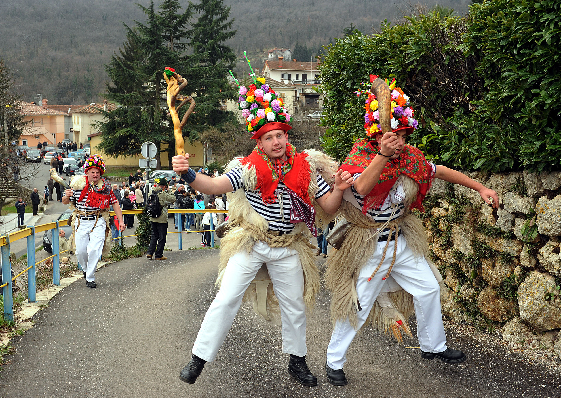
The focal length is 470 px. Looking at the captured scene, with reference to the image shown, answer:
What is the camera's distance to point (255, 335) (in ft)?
15.9

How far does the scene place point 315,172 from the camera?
387cm

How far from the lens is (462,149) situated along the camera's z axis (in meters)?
4.68

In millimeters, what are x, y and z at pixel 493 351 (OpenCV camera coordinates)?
(1888, 1352, 4156)

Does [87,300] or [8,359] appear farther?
[87,300]

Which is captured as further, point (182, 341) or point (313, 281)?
point (182, 341)

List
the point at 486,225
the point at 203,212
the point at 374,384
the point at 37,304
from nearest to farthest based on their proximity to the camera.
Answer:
1. the point at 374,384
2. the point at 486,225
3. the point at 37,304
4. the point at 203,212

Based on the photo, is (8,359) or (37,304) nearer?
(8,359)

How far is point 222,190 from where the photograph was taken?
3596mm

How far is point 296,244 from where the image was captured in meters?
3.82

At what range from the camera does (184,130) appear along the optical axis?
122 ft

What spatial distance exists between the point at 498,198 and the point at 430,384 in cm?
160

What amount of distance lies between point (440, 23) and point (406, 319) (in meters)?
3.41

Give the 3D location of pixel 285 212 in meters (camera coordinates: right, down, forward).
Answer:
(0.04, 0.10, 3.73)

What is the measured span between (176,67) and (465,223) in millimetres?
33910

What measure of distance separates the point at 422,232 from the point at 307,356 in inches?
60.9

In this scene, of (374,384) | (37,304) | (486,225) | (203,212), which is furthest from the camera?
(203,212)

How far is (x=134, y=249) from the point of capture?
36.1ft

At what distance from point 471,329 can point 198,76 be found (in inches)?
1346

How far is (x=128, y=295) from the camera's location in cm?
661

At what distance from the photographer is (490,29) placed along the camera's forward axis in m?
4.13

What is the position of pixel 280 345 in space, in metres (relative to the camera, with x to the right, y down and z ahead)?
(0.00, 1.43, 4.55)

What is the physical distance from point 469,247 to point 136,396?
3.42 m
